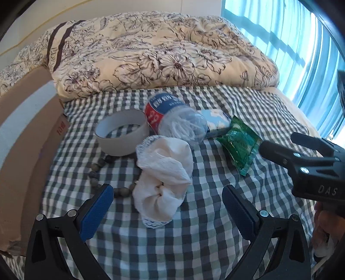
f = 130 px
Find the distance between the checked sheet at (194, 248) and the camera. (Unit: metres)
around 0.104 m
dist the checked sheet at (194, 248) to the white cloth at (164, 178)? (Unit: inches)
around 3.2 in
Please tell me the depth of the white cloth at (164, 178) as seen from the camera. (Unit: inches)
around 5.0 in
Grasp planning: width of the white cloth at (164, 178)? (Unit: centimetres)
around 5.5 cm
